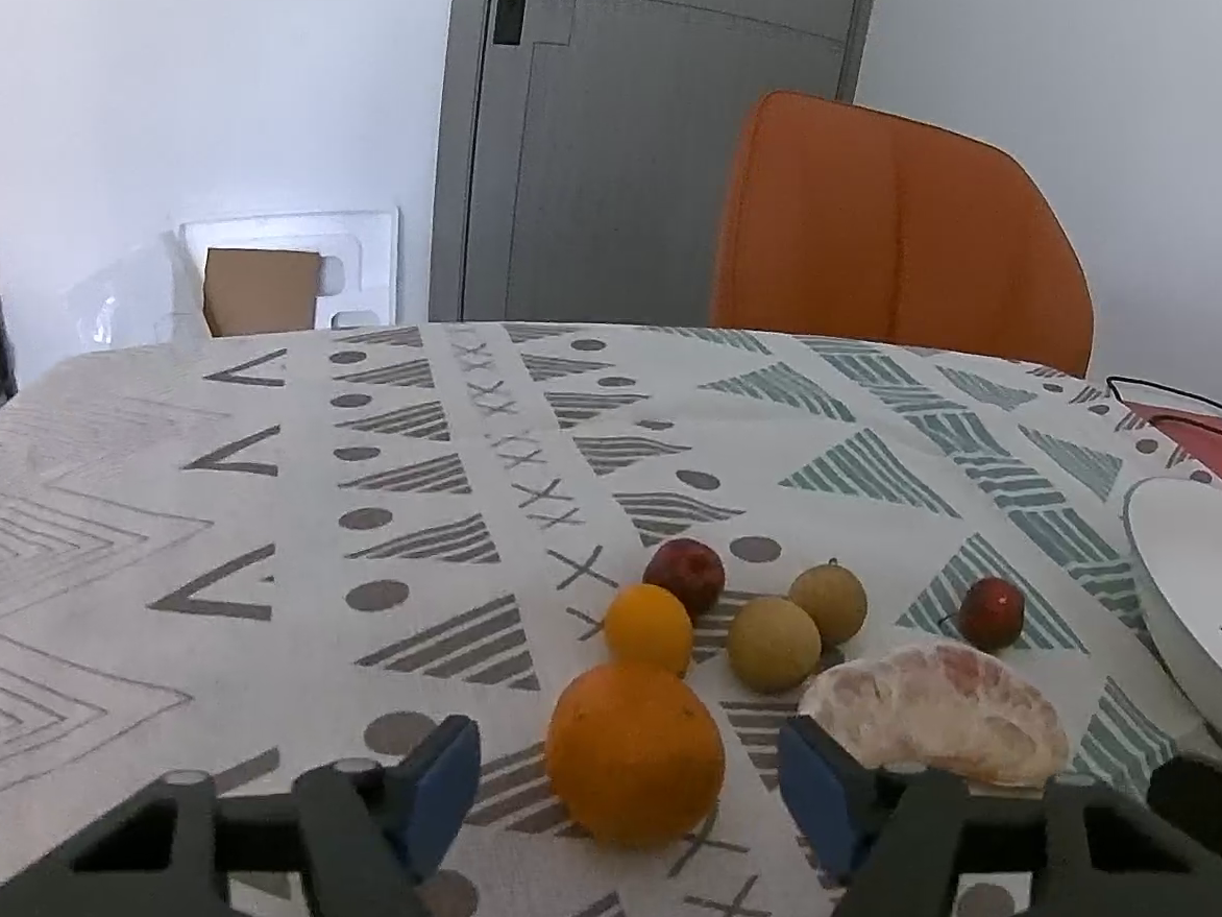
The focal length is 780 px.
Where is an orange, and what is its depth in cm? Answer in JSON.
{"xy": [632, 747], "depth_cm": 15.7}
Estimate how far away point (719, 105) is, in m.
1.434
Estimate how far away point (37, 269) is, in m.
1.185
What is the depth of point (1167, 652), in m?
0.228
